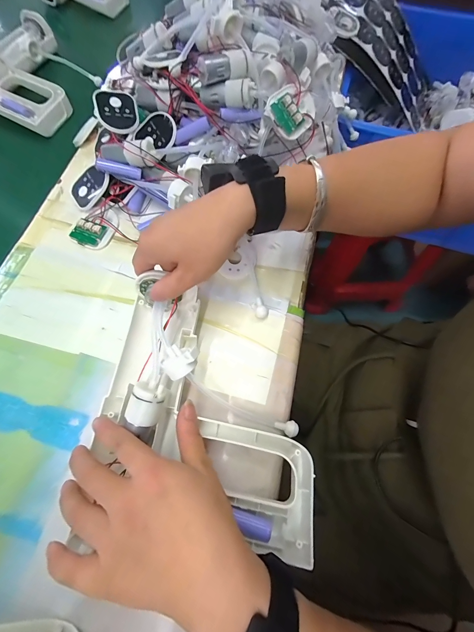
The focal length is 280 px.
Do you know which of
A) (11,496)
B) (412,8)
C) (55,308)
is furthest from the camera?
(412,8)

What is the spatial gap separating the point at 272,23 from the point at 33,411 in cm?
53.0

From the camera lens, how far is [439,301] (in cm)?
99.3

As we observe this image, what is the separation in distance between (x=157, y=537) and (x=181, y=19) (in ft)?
1.776

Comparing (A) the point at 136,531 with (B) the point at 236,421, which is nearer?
(A) the point at 136,531

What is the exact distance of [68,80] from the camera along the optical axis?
0.479 meters

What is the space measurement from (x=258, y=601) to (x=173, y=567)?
5.0cm

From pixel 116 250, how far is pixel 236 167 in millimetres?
188

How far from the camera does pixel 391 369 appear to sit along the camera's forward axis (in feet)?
1.079

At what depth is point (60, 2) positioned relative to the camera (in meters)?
0.557

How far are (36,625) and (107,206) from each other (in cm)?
38.4

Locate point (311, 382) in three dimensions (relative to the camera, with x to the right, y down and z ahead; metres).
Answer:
(0.123, 0.110, 0.459)

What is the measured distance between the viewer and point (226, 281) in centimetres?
31.1

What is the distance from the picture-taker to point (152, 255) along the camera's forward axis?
0.222 meters

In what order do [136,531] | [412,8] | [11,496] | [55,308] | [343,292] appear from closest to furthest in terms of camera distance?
[136,531]
[11,496]
[55,308]
[412,8]
[343,292]

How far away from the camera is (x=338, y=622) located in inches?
7.16

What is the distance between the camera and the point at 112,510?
0.592ft

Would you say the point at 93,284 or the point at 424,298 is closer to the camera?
the point at 93,284

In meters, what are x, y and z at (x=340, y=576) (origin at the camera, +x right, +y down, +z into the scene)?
(0.143, 0.360, 0.384)

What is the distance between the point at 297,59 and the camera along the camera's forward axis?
312mm

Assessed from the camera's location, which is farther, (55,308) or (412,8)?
(412,8)

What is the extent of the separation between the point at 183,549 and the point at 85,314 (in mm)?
235

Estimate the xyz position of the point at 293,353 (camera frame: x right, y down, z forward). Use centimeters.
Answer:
(5.9, 3.9, 29.0)
